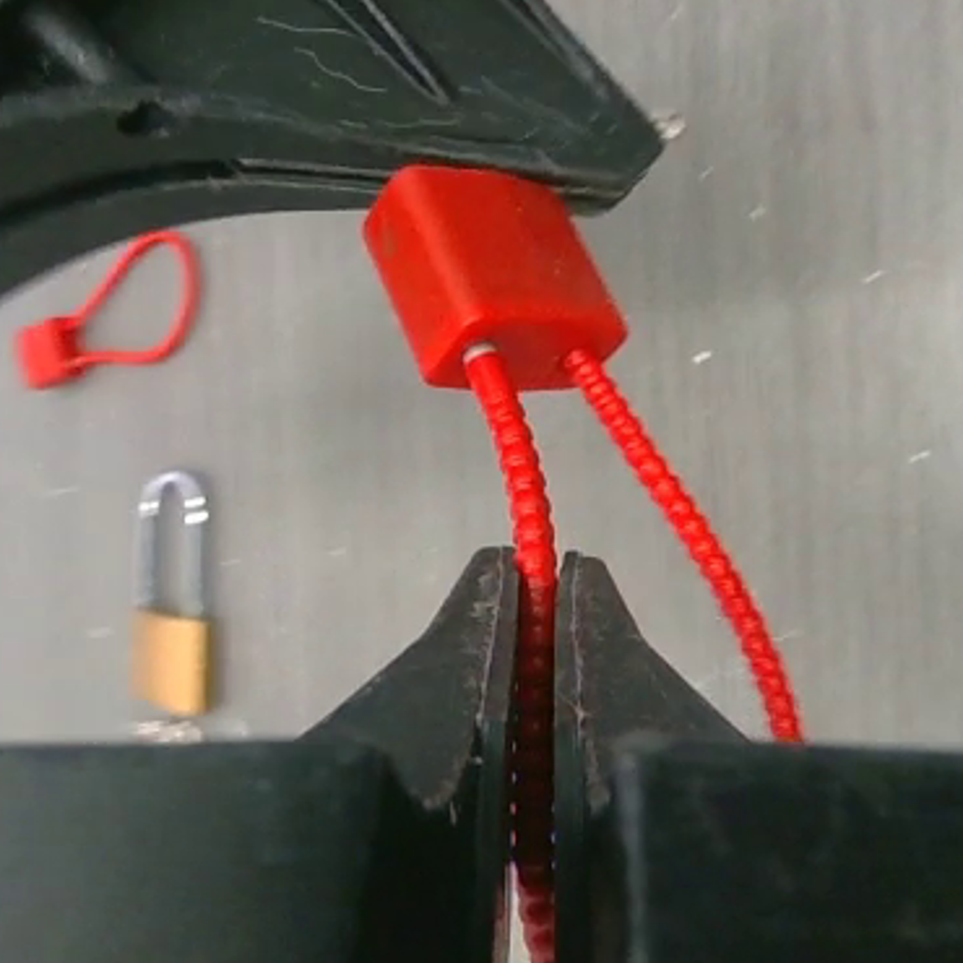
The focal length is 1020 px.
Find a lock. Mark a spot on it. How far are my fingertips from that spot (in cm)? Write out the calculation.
Where the fingertips would meet: at (529, 572), depth ≈ 14.9 cm
Lock: at (170, 633), depth ≈ 48.4 cm
Ahead = object depth - fingertip depth = 48.4 - 14.9 = 33.5 cm
Right of the fingertips ≈ -17.6 cm
Down from the fingertips ≈ 6.8 cm
Straight-line distance = √(ahead² + right² + down²) = √(33.5² + (-17.6)² + 6.8²) = 38.4 cm
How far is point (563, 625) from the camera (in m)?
0.109
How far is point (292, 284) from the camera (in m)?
0.451
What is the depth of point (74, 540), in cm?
55.9
